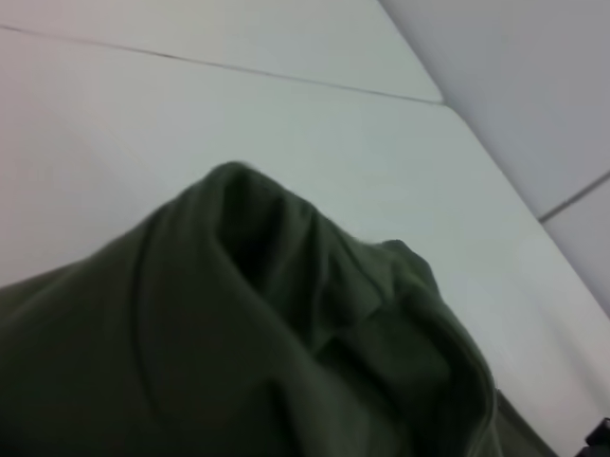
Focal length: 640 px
Could you estimate how far point (90, 41) is from the camera? In centimeters, please. -> approximately 39.3 cm
Between point (503, 234) and point (555, 352), which is further from where the shot was taken? -> point (503, 234)
How far does the camera sit from point (573, 222)? In centimeters, please. -> approximately 75.5 cm
Tell me how far into the scene point (405, 166) sits, measured from the camera. In centimeters, please. -> approximately 60.6 cm
Is the camera more than 100 cm away from point (456, 282)? -> no
How far from the camera would you say point (183, 73) is? In centimeters, please. -> approximately 44.2 cm
